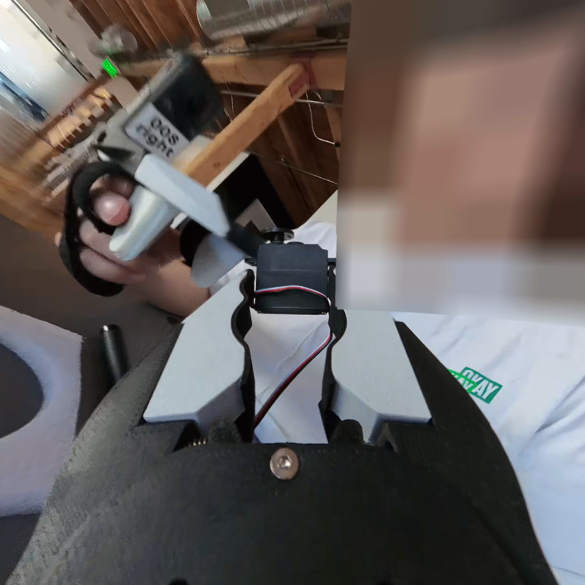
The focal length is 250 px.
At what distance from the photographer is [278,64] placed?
2.37 meters

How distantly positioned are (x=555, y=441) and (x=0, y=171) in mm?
5071

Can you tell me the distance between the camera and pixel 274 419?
0.28 metres

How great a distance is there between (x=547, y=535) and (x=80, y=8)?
28.106 ft

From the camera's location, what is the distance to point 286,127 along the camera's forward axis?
3.58 m

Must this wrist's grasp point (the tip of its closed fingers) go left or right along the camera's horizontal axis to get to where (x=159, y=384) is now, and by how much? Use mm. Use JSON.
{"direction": "left", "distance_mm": 38}

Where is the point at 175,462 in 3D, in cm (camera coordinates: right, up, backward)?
(-2.4, -3.5, -5.0)

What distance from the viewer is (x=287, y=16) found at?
1.78 metres

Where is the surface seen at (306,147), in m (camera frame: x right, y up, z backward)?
(0.224, 2.350, -3.964)

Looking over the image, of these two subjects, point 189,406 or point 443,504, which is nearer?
point 443,504

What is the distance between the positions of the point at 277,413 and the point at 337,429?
0.816ft

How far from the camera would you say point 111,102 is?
193.68 inches

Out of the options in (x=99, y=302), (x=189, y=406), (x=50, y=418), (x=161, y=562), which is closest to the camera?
(x=161, y=562)

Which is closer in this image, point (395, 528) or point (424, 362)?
point (395, 528)

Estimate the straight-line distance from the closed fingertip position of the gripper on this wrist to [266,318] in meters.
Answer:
0.23

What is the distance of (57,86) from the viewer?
15.058 ft

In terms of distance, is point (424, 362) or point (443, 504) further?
point (424, 362)

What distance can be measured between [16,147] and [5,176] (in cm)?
165.9

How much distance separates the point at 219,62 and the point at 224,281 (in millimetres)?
3975

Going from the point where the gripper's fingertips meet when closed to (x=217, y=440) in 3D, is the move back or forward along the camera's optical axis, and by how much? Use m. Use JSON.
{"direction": "back", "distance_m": 0.096}

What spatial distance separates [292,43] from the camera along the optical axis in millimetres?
2284

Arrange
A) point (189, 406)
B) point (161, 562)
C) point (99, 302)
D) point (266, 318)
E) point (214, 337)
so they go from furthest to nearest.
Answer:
point (266, 318) > point (99, 302) > point (214, 337) > point (189, 406) > point (161, 562)

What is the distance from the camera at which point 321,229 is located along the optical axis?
1.687ft

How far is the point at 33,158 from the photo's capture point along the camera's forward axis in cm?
414.4

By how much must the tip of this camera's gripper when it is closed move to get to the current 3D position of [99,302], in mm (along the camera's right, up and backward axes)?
(-218, -26, -124)

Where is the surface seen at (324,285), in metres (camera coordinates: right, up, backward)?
(0.017, 0.004, -0.135)

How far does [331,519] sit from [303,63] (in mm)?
2969
